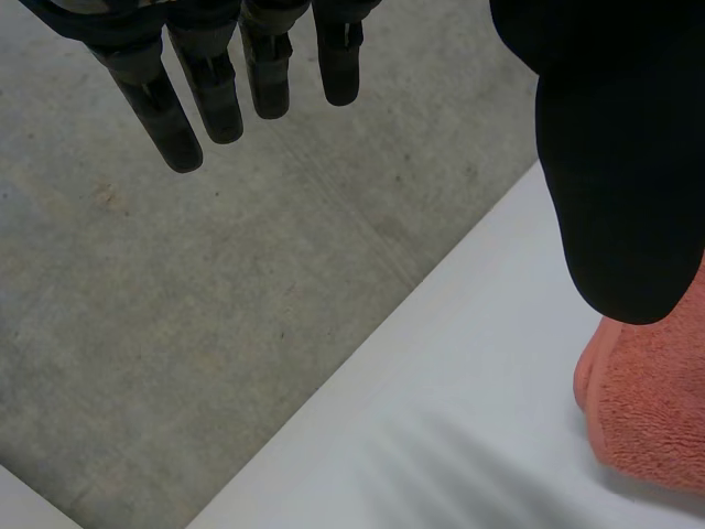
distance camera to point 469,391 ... 39 cm
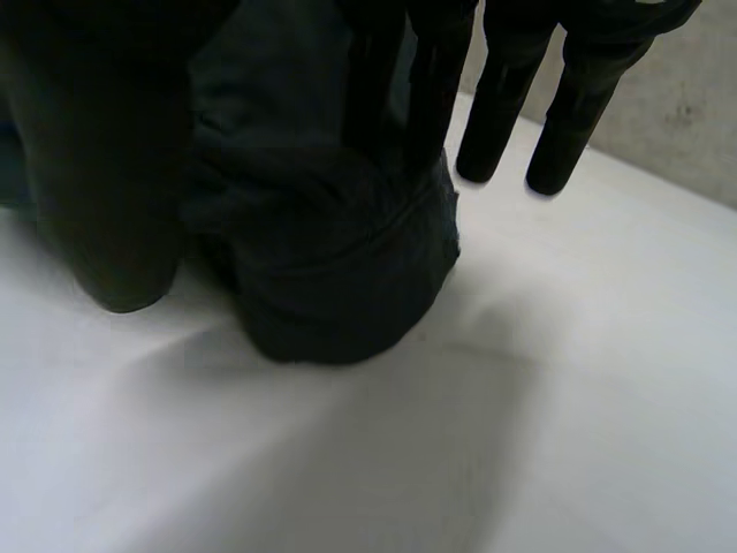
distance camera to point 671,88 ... 52 cm
